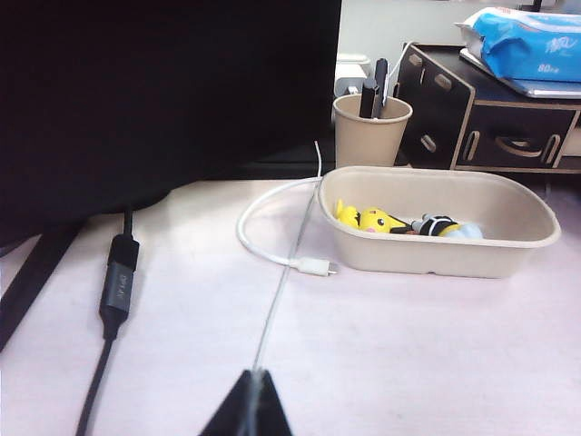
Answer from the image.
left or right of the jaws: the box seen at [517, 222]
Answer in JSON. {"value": "right"}
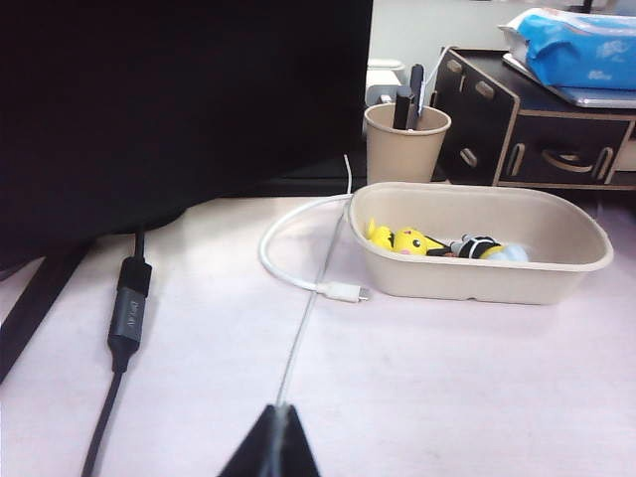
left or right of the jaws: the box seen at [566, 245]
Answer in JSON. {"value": "right"}
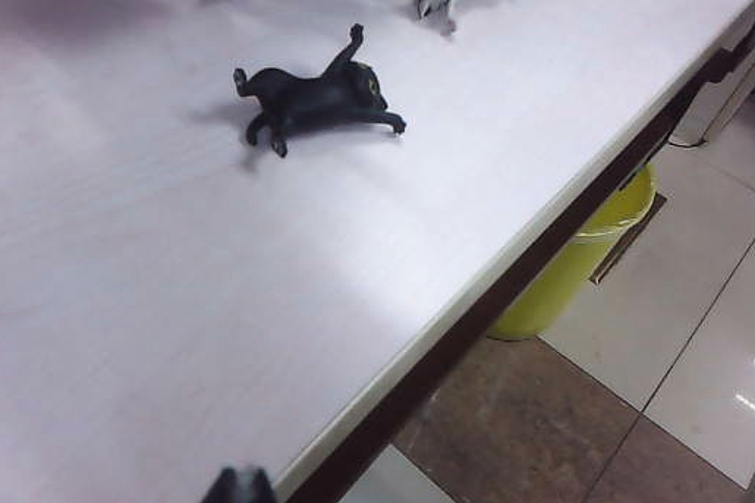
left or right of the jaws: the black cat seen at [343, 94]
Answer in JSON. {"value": "right"}
